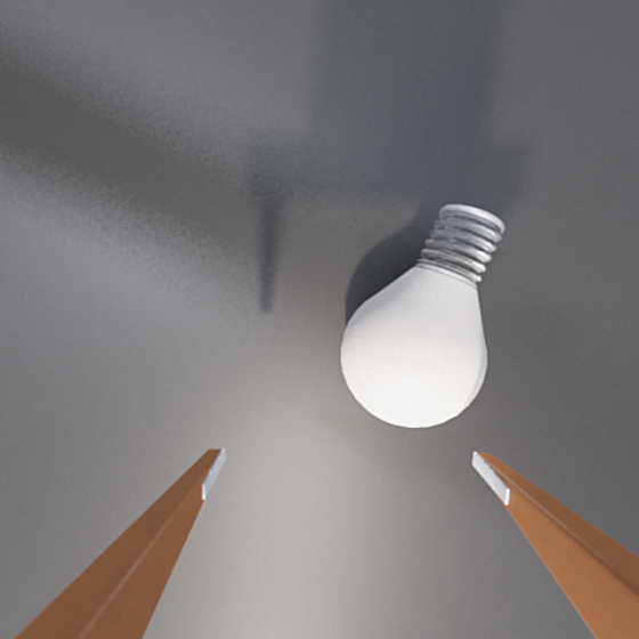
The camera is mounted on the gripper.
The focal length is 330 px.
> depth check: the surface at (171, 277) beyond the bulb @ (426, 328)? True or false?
True.
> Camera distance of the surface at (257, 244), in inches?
6.3 in.
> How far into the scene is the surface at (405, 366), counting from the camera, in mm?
108 mm.
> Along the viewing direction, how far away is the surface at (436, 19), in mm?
147 mm.
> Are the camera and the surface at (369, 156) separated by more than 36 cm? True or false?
False.
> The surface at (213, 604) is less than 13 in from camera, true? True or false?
True.
